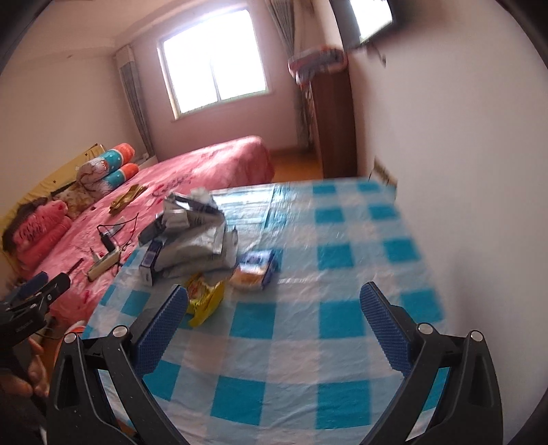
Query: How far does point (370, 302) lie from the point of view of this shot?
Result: ~0.10 m
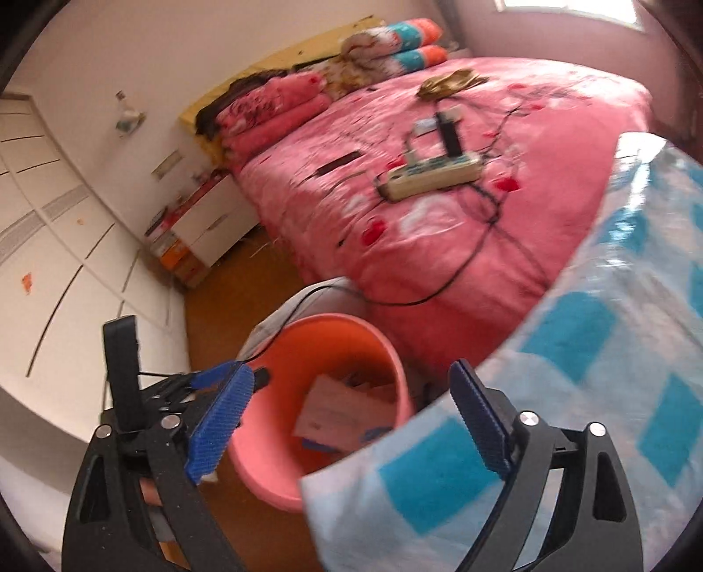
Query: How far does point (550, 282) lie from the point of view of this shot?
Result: ~0.23 m
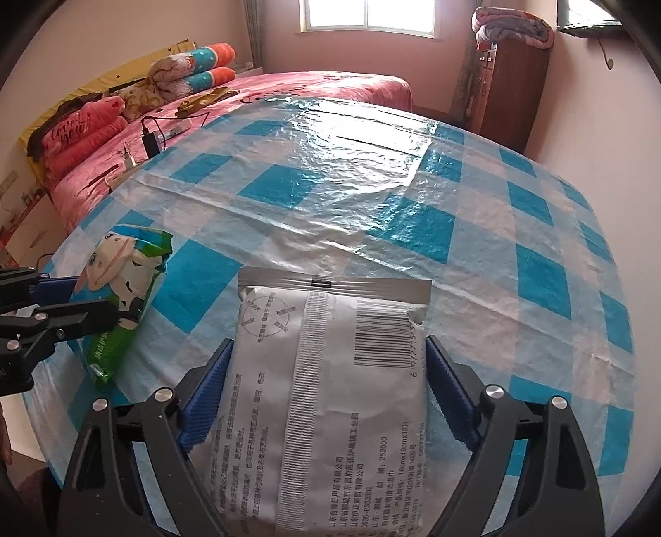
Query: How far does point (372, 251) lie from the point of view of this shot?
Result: ~0.16 m
